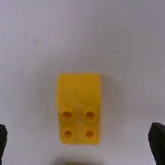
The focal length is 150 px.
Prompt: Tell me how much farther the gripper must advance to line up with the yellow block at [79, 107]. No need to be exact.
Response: The remaining forward travel before the fingers are even with the yellow block at [79, 107] is 0.01 meters.

